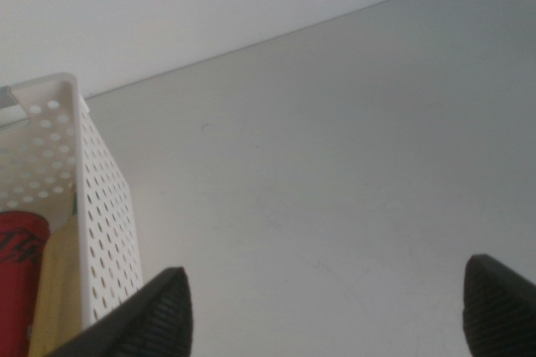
Q: Aligning with the yellow bottle at <60, 297>. Lateral correction? Vertical correction? [cm]
A: left by 19.3 cm; down by 12.8 cm
Q: What is the remaining forward travel for the fingers to reach the slim red soda can at <20, 268>? [cm]
A: about 21.9 cm
Q: sideways move needed to align with the slim red soda can at <20, 268>? [cm]
A: left by 24.8 cm
Q: How far in front of the tool tip does the yellow bottle at <60, 297> sit along the gripper's pointing direction, ignoring sideways offset? [cm]
A: about 17.9 cm
